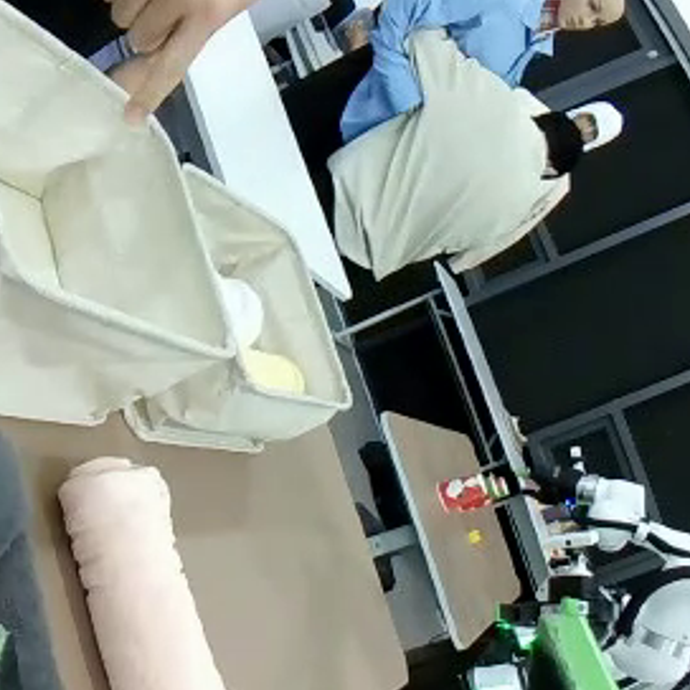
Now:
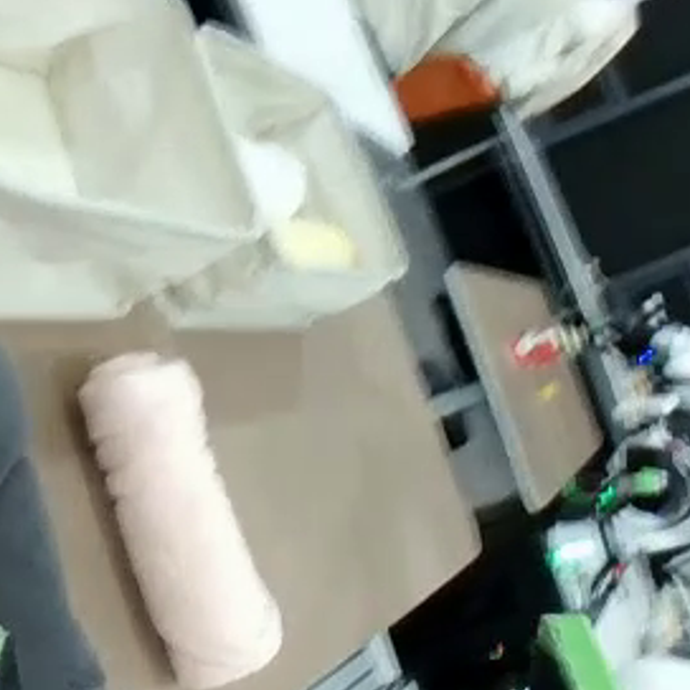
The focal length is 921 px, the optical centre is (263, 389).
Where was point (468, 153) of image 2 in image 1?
[399, 307]
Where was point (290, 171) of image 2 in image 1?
[251, 304]
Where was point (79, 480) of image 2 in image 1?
[57, 571]
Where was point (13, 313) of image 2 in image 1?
[4, 411]
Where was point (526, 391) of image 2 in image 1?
[453, 535]
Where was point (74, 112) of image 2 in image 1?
[63, 233]
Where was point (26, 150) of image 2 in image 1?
[19, 264]
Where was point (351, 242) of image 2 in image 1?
[303, 373]
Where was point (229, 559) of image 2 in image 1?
[195, 650]
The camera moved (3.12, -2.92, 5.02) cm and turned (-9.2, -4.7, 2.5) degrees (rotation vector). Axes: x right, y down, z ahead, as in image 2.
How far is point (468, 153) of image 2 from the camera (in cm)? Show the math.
Match in image 1: (399, 307)
Lens distortion: too large to triangulate
Estimated depth ~ 416.0 cm
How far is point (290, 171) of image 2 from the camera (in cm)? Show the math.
Match in image 1: (251, 304)
Lens distortion: small
Without the rotation = (251, 304) rotated by (9.2, 4.7, -2.5) degrees = (320, 150)
Shift in x = 320 - 290 = 30 px
Pixels from centre = 320 - 263 = 57 px
Depth = (focal length * move right - pixels from centre * move ahead) / shift = (921 * 3.12 - 57 * 5.02) / 30 = (2873.52 - 286.14) / 30 = 2587.38 / 30 = 86.2 cm
